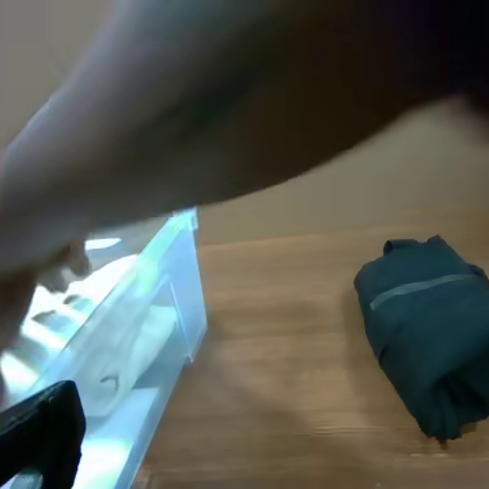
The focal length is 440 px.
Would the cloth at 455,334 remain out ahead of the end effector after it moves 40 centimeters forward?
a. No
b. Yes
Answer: a
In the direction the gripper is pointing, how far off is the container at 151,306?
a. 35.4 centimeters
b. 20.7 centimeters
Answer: b
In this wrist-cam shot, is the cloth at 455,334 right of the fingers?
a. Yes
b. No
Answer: a
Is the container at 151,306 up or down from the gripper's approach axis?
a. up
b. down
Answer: b
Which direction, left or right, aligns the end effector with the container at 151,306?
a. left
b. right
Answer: a
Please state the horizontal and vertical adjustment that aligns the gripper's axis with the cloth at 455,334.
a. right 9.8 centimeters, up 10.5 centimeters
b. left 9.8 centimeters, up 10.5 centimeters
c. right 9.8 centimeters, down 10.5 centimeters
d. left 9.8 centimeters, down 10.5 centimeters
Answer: c
